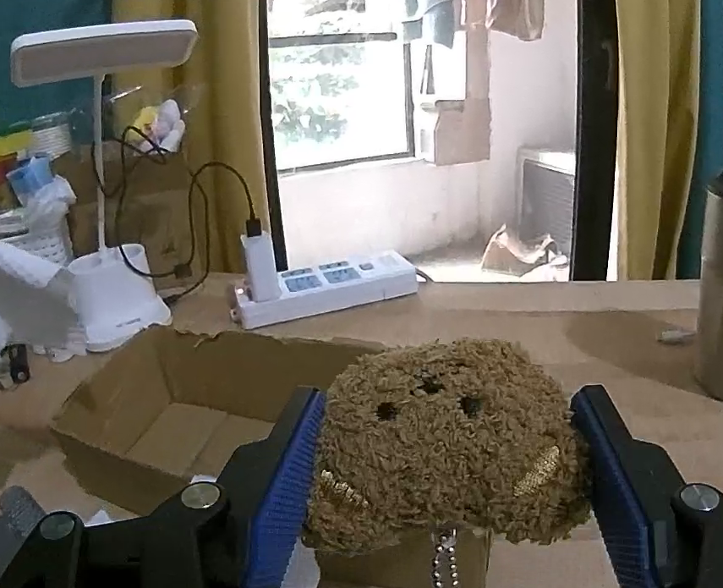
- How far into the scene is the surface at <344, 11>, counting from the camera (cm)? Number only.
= 206.3
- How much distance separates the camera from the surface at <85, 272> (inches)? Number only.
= 19.2
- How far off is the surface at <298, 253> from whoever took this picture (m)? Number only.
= 2.449
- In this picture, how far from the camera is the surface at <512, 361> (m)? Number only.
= 0.118
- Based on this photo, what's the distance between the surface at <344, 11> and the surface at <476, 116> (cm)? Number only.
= 83.8
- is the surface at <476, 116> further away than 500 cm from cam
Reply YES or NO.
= NO.
